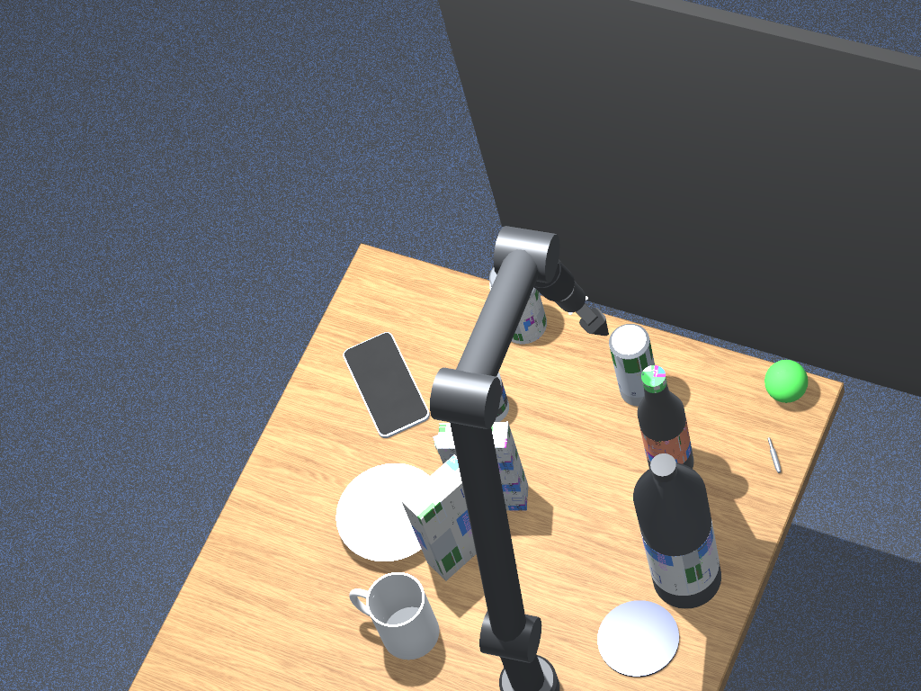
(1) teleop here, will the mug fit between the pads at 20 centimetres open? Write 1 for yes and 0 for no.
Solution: 1
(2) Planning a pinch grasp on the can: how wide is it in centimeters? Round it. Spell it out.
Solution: five centimetres
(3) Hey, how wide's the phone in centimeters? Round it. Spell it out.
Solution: seven centimetres
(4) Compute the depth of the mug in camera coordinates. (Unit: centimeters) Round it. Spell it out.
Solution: three hundred fourteen centimetres
